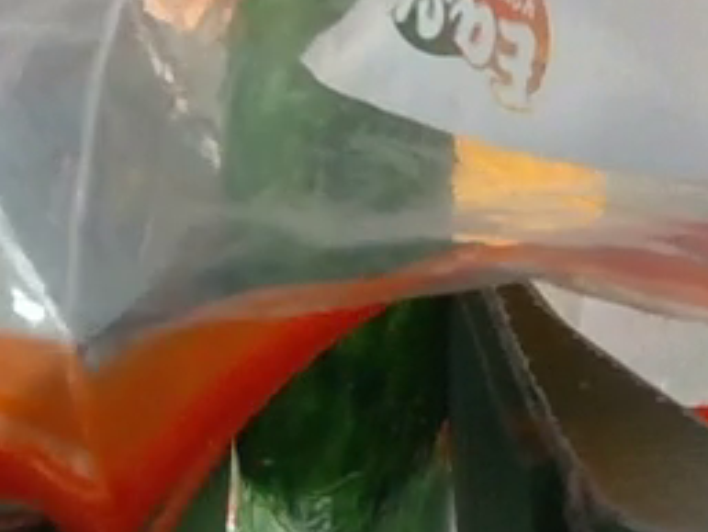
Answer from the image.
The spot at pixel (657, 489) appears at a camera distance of seventy-two millimetres.
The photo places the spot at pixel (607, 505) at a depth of sixty-seven millimetres.
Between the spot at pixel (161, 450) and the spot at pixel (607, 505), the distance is thirty-five millimetres.
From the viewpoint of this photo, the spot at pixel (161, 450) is eighty-eight millimetres away.
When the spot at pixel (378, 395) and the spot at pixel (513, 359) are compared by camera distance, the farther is the spot at pixel (378, 395).
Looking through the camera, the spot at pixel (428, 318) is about one hundred twenty-five millimetres away.
